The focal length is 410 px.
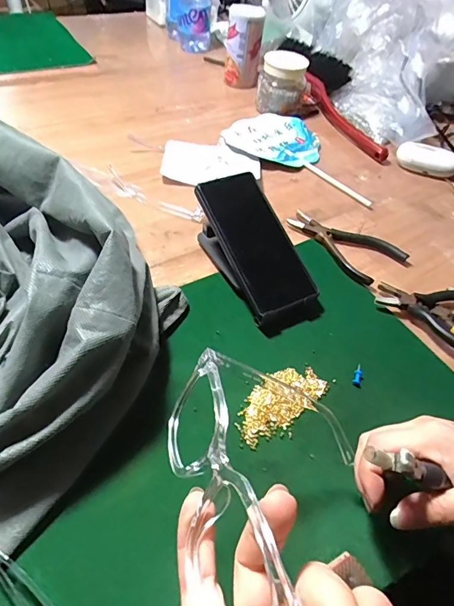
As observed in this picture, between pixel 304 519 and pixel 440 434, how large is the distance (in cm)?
12.3

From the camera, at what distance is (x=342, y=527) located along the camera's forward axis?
30.2cm

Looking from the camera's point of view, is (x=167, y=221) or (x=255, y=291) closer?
(x=255, y=291)

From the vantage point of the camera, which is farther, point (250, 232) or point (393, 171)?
point (393, 171)

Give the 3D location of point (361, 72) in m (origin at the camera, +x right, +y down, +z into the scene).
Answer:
(0.244, -0.417, 0.740)

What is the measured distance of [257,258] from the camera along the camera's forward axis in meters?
0.423

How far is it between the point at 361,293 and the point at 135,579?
0.343 meters

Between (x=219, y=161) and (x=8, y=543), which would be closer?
(x=8, y=543)

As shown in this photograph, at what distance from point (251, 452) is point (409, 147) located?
54.2 cm

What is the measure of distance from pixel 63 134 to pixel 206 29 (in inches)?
17.35

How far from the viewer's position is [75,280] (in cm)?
31.0

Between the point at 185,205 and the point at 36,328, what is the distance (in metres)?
0.293

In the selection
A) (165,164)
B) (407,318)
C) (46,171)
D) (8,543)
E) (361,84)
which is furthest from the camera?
(361,84)

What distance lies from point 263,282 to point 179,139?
0.345m

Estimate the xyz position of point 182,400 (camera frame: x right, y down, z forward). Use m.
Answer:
(-0.026, 0.056, 0.237)

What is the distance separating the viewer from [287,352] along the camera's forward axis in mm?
395

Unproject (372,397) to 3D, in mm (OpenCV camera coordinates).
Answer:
(134, 86, 374)

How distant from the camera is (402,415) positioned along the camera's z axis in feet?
1.192

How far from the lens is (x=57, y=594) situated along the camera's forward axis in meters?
0.262

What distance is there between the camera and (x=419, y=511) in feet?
0.793

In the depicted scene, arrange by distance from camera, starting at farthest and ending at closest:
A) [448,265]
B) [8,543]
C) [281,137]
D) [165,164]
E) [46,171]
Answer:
[281,137] → [165,164] → [448,265] → [46,171] → [8,543]

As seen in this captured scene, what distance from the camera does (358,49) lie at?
2.478ft

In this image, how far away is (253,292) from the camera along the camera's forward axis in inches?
16.12
